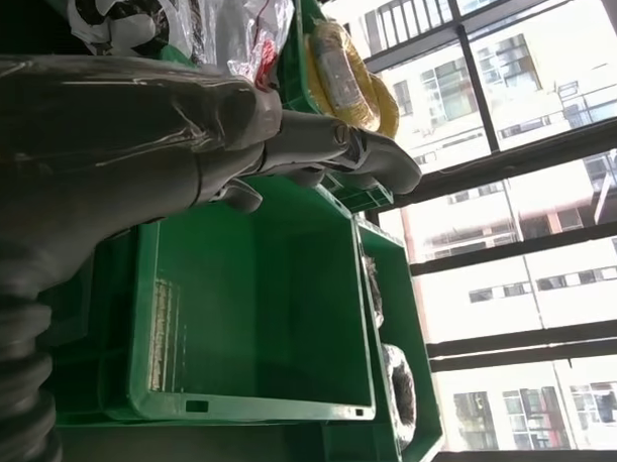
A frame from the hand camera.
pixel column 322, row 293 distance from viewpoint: 62.3 cm
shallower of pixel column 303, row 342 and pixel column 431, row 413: pixel column 303, row 342
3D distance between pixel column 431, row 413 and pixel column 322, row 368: 29.9 cm
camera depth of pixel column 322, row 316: 61.0 cm
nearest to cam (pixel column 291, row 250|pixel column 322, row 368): pixel column 322, row 368
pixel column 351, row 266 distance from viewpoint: 61.4 cm
